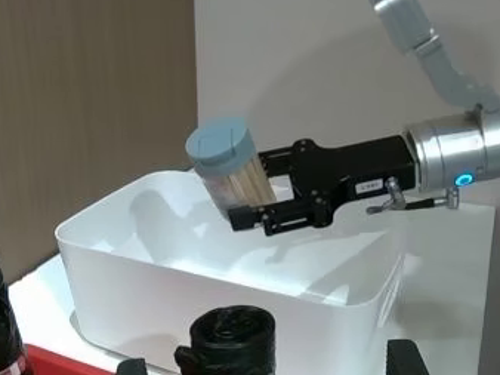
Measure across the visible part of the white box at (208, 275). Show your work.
Physical size ≈ 28.1 cm
Opposite edges: (58, 239), (384, 319)
Size in the image = √((384 - 58)² + (319 - 239)²) = 336 px
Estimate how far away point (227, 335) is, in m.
0.309
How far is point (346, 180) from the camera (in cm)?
45.0
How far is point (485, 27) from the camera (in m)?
0.775
